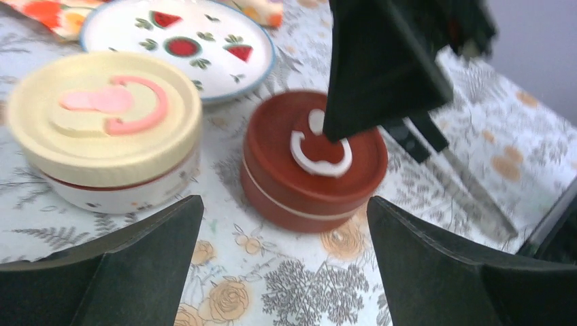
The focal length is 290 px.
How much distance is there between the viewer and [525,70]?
1.796ft

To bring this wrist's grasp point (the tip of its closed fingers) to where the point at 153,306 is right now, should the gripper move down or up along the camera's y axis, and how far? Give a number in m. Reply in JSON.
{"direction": "down", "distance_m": 0.028}

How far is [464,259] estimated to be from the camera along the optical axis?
72 millimetres

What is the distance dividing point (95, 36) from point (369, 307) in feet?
1.22

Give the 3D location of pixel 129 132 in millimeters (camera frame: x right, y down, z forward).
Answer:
(-105, -22, 190)

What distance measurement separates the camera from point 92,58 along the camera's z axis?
0.712 feet

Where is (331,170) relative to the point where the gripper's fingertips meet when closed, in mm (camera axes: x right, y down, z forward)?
(31, -15, 60)

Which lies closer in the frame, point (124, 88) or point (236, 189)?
point (124, 88)

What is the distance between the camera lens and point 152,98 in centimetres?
20.8

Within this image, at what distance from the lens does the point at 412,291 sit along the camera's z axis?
0.10 m

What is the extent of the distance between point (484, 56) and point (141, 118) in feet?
0.66

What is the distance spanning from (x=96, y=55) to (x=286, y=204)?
18.3cm

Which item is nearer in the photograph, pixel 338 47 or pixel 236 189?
pixel 338 47

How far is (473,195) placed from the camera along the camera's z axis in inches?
12.48

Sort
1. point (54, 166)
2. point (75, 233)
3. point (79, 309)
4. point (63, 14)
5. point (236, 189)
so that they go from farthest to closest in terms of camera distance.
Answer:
point (63, 14), point (236, 189), point (75, 233), point (54, 166), point (79, 309)

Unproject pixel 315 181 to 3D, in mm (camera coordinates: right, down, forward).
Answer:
(18, 11, 206)

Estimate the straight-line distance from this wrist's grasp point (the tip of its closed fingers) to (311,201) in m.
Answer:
0.05

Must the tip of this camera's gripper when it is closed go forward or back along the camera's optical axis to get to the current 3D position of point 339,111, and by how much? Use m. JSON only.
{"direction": "forward", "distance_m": 0.022}

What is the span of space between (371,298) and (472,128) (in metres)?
0.30

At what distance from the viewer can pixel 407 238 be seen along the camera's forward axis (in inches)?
4.00

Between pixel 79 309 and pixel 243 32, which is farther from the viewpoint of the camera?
pixel 243 32

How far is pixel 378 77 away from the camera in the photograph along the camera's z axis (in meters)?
0.15

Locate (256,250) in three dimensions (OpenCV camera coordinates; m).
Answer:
(-0.026, 0.065, 0.227)

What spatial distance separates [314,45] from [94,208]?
354 mm

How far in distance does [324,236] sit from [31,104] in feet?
0.74

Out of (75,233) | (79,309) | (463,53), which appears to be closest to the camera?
(79,309)

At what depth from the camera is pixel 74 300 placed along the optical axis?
61 millimetres
